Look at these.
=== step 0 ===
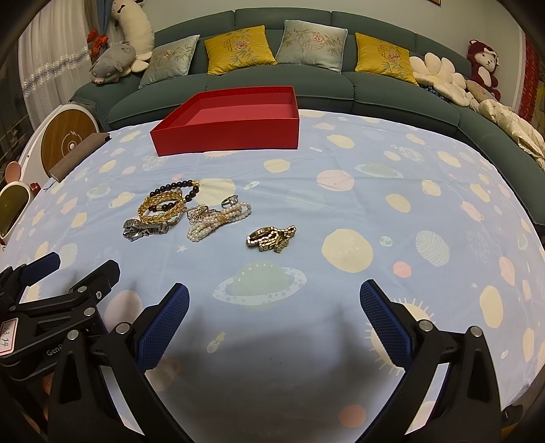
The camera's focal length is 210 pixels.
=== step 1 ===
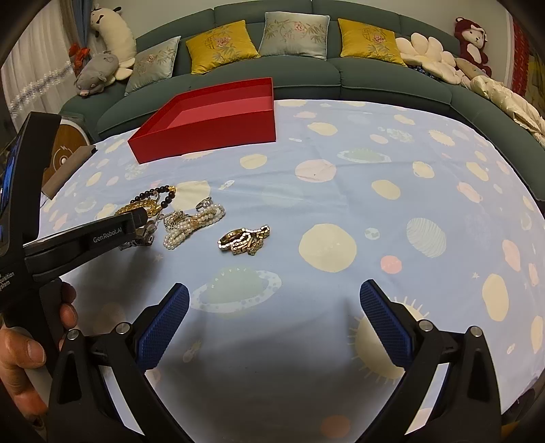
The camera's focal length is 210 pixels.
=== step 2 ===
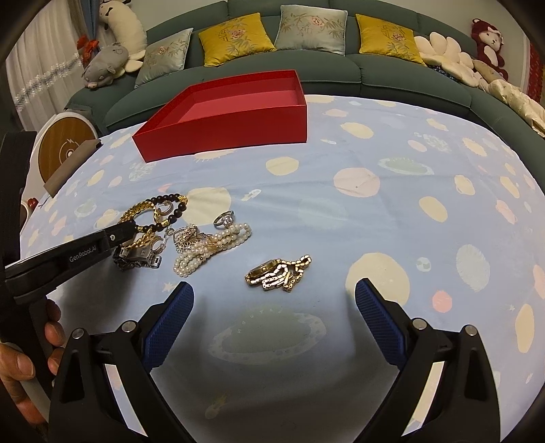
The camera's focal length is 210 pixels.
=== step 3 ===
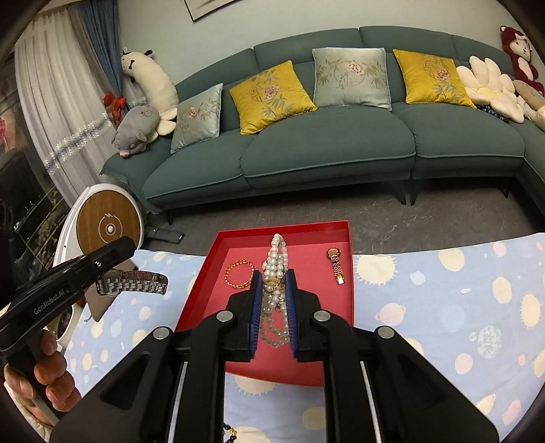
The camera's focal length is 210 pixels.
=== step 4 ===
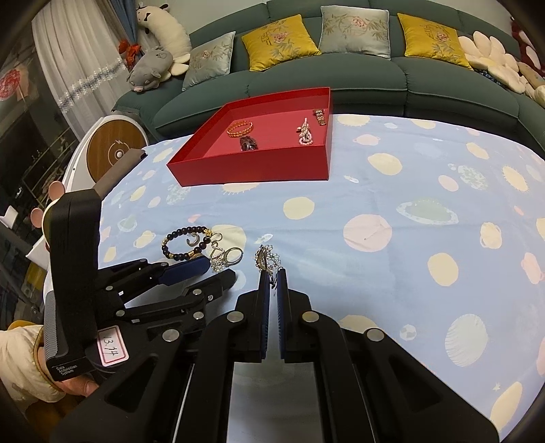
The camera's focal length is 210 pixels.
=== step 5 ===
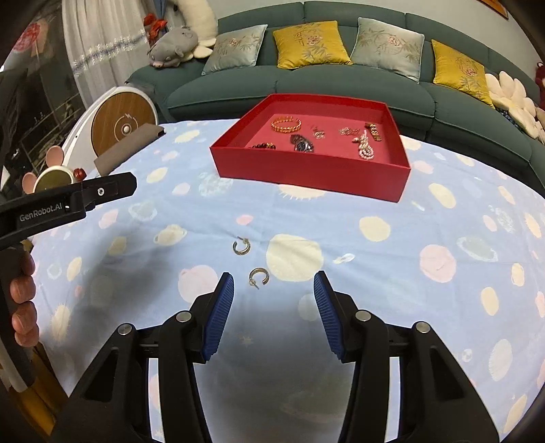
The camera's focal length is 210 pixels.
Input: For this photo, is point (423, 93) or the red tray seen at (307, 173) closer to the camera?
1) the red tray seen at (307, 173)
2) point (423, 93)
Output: 1) the red tray seen at (307, 173)
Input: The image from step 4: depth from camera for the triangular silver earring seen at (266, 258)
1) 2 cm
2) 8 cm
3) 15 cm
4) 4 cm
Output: 3) 15 cm
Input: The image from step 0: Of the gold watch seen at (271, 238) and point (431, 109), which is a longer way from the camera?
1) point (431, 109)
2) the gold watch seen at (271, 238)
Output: 1) point (431, 109)
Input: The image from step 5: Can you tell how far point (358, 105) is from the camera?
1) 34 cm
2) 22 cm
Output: 1) 34 cm
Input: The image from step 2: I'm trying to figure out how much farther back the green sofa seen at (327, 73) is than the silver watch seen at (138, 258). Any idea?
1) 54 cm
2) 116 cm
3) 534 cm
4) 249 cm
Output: 1) 54 cm
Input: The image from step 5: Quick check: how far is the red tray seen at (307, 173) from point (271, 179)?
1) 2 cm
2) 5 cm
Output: 2) 5 cm
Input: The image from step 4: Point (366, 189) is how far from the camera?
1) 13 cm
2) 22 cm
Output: 2) 22 cm
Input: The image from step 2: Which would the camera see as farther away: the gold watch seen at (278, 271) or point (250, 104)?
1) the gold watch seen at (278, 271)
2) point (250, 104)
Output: 2) point (250, 104)
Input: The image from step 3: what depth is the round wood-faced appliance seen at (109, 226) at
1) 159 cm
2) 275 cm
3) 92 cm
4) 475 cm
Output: 3) 92 cm
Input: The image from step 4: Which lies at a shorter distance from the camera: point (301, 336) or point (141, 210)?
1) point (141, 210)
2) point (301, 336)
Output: 2) point (301, 336)
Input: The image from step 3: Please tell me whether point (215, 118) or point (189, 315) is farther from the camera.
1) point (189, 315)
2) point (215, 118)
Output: 2) point (215, 118)
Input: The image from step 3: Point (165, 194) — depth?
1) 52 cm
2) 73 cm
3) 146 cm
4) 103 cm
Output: 4) 103 cm
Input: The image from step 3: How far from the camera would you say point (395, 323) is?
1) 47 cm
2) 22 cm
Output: 2) 22 cm
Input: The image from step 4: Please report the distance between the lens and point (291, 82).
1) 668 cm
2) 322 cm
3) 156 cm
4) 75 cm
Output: 4) 75 cm
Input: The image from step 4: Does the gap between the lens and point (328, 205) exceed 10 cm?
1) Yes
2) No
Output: 1) Yes
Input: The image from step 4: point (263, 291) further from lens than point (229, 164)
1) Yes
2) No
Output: 2) No
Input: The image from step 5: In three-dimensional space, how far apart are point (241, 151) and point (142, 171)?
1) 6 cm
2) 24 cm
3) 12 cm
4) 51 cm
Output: 2) 24 cm
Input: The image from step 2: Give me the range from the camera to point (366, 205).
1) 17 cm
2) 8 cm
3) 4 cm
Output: 1) 17 cm
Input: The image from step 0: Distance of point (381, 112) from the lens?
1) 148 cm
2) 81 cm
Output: 2) 81 cm
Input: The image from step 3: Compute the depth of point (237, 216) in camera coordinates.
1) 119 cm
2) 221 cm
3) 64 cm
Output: 1) 119 cm
